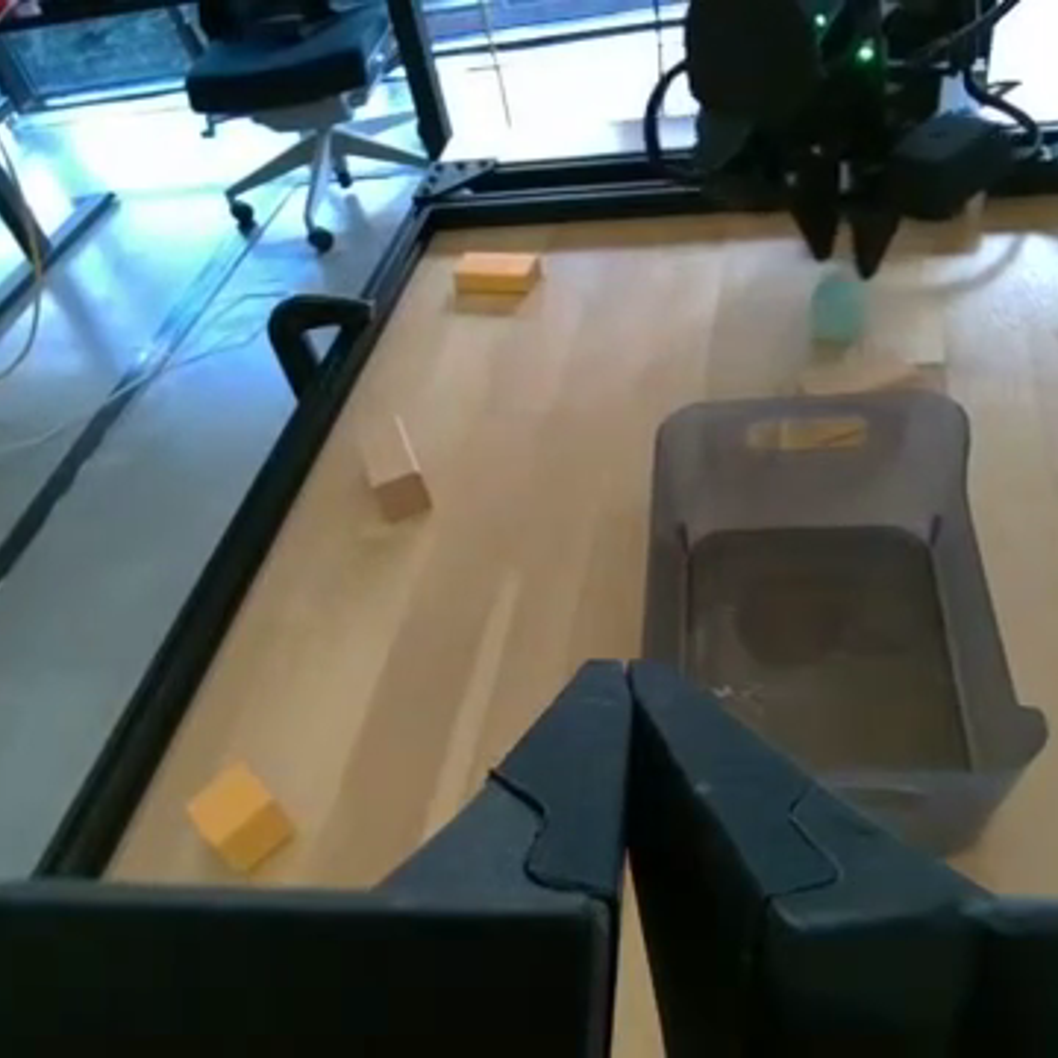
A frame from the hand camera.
For a robot that picked up the small teal block at (x=839, y=304), which way would it carry it to reach the orange block at (x=239, y=818), left or right in the frame?
left
Which is it in the photo: is the small teal block at (x=839, y=304) up or down from the orange block at (x=239, y=818)?
up
Is the orange block at (x=239, y=818) wider than a width of 10 centimeters? True or false?
False
Thinking about the orange block at (x=239, y=818), would the small teal block at (x=839, y=304) need to go farther away from the camera or closer to the camera to end up in the same spot?
closer
